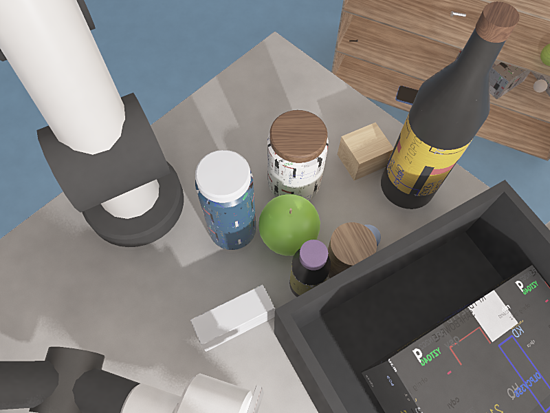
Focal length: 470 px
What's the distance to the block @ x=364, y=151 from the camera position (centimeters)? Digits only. 63.9
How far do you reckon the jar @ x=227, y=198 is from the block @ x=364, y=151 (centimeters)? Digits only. 23.5
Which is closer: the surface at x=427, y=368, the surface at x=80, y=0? surface at x=427, y=368
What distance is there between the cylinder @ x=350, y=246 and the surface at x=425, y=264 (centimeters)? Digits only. 13.1
